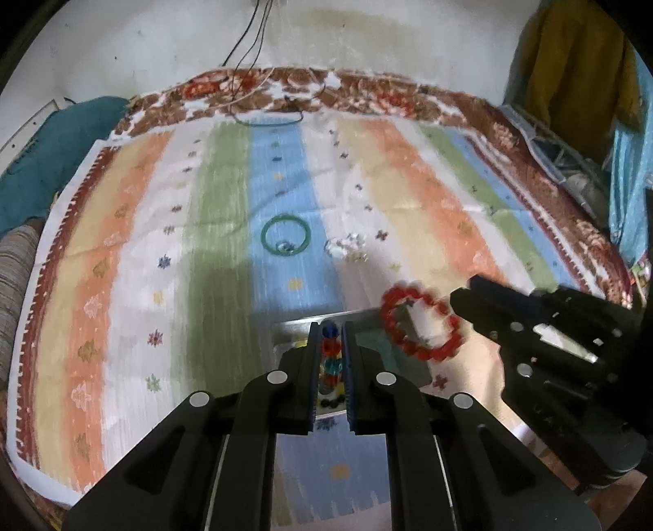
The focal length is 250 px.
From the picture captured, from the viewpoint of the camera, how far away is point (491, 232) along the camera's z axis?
0.445 m

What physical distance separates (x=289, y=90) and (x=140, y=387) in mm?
863

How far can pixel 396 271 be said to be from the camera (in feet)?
1.144

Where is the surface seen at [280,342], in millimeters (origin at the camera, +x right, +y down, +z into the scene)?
(-57, 82, 270)

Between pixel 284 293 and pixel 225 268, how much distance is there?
9.0 centimetres

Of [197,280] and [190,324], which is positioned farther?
[197,280]

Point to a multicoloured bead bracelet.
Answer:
(329, 353)

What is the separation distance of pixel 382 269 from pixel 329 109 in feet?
1.841

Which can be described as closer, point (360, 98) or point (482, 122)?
point (360, 98)

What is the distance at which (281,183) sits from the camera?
0.429 meters

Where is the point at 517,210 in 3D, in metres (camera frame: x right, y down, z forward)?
(0.503, -0.160, 0.528)

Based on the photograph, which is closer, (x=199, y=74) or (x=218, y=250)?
(x=218, y=250)

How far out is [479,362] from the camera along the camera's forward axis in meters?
0.282

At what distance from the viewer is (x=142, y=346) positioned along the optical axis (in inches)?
9.11

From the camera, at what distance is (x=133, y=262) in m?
0.292

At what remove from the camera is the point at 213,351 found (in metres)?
0.250

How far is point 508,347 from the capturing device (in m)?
0.087

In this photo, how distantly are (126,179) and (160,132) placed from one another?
209 millimetres
